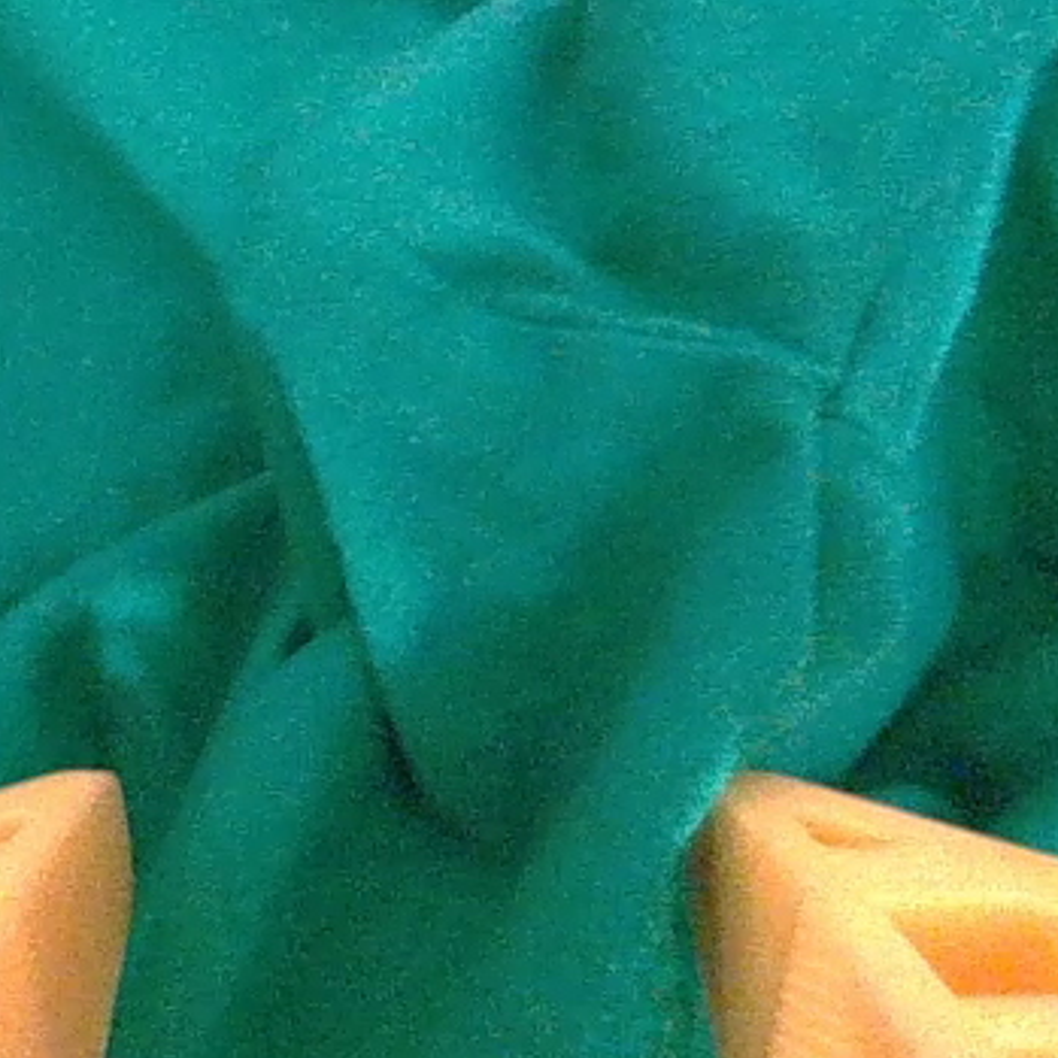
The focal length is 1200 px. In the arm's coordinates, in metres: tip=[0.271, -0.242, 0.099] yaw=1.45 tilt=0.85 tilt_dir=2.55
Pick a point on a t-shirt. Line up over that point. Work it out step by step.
T-shirt: pixel (447, 565)
Spot straight below the gripper: (410, 836)
Gap right in the image ≈ 0.003 m
Gap up in the image ≈ 0.022 m
Image right, in the arm's axes = (cos(yaw), sin(yaw)) = (cos(1.45), sin(1.45)) = (0.121, 0.993)
Image up, in the arm's axes = (-sin(yaw), cos(yaw)) = (-0.993, 0.121)
Move = gap right · image right + gap up · image up = 0.003 · (0.121, 0.993) + 0.022 · (-0.993, 0.121) = (-0.021, 0.006) m
Goal = tip + move = (0.271, -0.242) + (-0.021, 0.006) = (0.250, -0.236) m
Length of the move = √((-0.021)² + 0.006²) = 0.022 m
Lined up already (within 0.02 m)? 0.022 ≥ 0.02, so no
